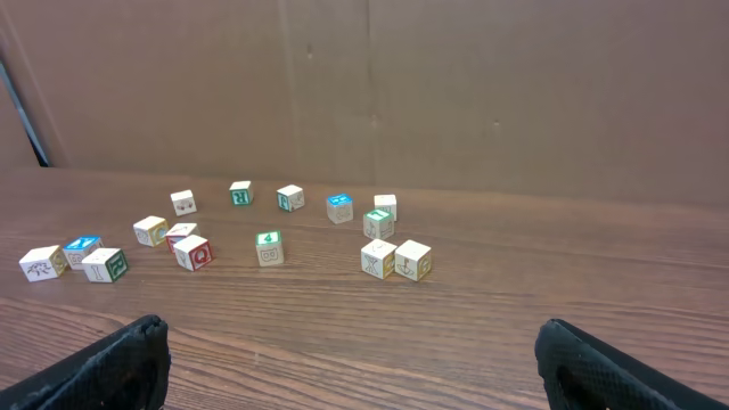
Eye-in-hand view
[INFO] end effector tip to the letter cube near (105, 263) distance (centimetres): 43.8
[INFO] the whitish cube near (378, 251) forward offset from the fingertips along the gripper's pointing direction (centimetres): 27.7
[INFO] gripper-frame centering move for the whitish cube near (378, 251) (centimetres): 1.8 right and 14.6 down
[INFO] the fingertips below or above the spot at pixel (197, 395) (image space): above
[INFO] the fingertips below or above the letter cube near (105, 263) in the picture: below
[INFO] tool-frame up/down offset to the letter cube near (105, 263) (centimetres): 16.6 down
